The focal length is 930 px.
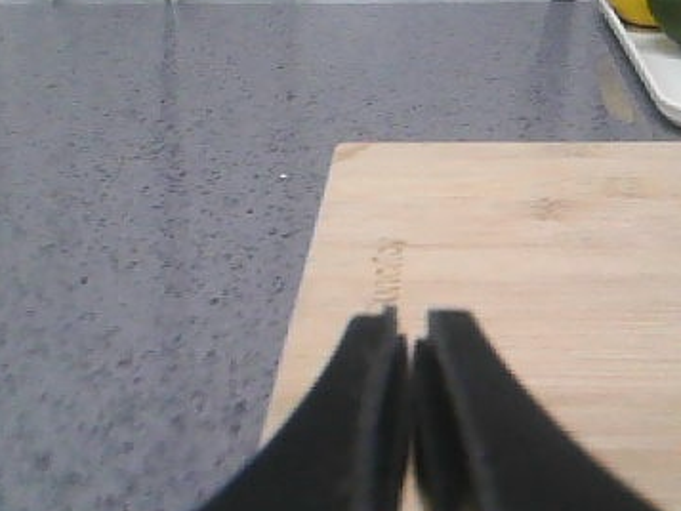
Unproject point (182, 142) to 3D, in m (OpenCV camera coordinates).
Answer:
(-0.072, -0.052, 0.430)

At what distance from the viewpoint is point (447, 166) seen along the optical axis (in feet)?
1.156

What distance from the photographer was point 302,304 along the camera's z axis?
26.9 centimetres

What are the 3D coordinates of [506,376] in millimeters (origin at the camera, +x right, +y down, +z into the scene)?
(18, 13, 101)

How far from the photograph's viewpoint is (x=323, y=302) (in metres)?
0.270

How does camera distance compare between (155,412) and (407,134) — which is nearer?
(155,412)

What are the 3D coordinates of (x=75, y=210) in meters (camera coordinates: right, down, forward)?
(-0.101, -0.018, 0.369)

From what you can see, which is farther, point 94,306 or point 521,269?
point 94,306

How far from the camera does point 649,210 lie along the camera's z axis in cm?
31.2

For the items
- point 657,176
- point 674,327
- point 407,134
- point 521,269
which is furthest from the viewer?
point 407,134

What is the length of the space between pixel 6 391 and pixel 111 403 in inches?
1.20

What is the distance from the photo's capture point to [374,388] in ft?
0.326

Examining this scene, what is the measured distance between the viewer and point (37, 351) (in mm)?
286

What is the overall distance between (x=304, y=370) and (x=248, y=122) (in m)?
0.231

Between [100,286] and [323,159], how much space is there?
0.125 meters

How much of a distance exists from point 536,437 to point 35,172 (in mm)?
354

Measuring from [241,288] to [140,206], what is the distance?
80 mm

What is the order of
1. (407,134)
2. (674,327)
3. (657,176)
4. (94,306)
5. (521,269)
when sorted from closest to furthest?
(674,327) < (521,269) < (94,306) < (657,176) < (407,134)

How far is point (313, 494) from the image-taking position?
7.8cm

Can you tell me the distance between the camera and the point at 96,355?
0.282 m

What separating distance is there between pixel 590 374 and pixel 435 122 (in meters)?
0.228

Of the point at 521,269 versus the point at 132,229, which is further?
the point at 132,229

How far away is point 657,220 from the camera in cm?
30.6
